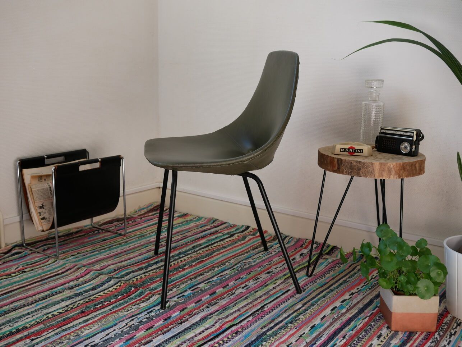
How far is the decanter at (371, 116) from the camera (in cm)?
196.8
